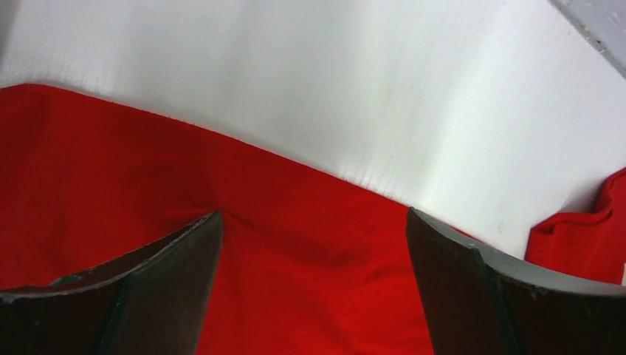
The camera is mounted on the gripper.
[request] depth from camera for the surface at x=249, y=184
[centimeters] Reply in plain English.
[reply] Approximately 14.7 centimetres.
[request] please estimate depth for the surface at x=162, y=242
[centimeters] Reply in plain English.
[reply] The surface at x=162, y=242 sits about 10.2 centimetres away.
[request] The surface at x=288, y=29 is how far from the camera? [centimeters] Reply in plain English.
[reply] Roughly 13.4 centimetres.
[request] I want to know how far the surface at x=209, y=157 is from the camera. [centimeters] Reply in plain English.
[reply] Maybe 13.7 centimetres.
